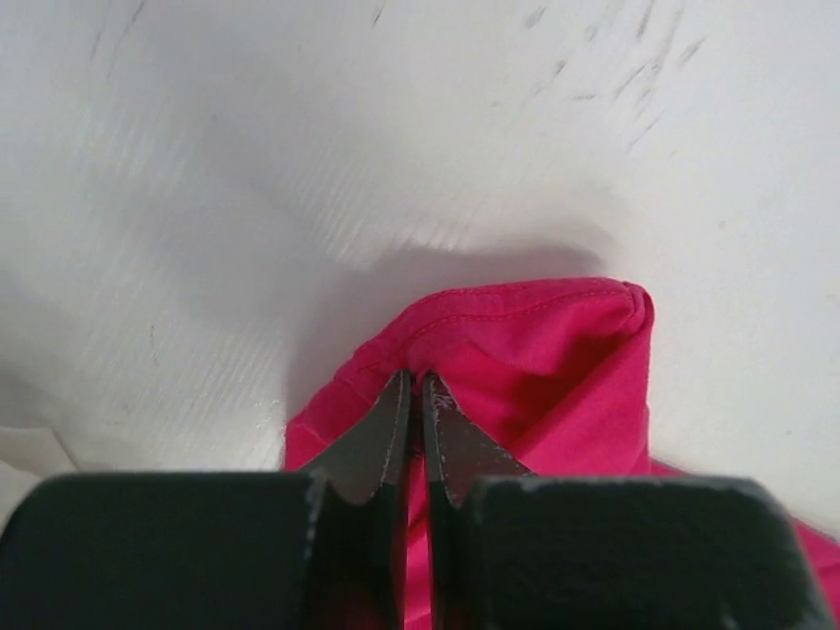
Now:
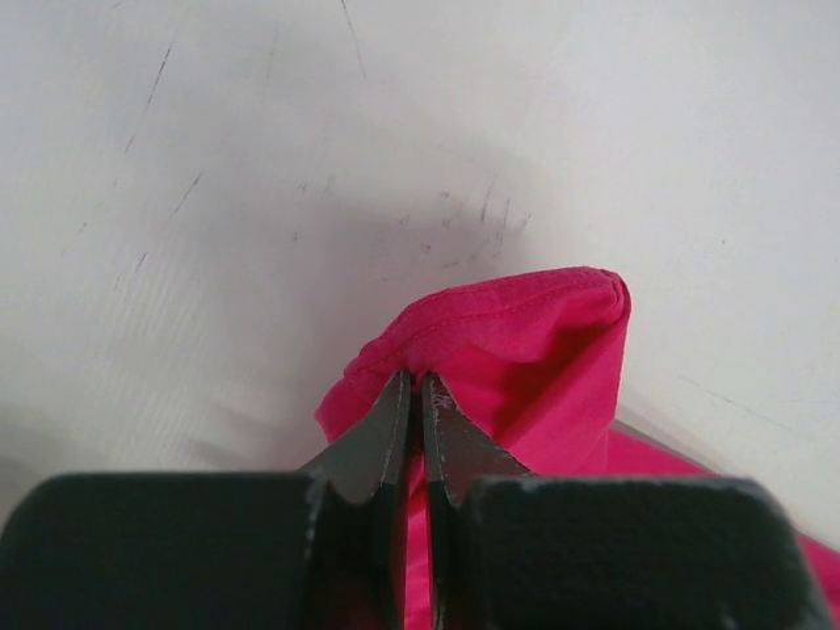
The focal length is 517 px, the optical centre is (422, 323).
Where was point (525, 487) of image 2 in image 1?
on the gripper
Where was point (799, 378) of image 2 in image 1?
out of view
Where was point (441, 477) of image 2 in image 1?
on the gripper
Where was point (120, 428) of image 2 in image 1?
[98, 274]
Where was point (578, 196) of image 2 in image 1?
[771, 20]
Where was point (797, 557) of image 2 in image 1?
on the gripper
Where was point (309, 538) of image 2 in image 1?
on the gripper
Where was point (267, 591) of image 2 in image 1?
on the gripper
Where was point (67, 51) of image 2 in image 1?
out of view
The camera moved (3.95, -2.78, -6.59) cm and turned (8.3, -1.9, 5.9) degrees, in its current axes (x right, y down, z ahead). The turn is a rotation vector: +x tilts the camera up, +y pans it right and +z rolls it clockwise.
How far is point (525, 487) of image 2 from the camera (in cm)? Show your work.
Same point in image 1: it moves with the camera, so can't triangulate
Depth ≈ 3.3 cm
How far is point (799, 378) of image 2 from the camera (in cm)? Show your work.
Same point in image 1: out of view, so can't triangulate
Depth ≈ 29.5 cm
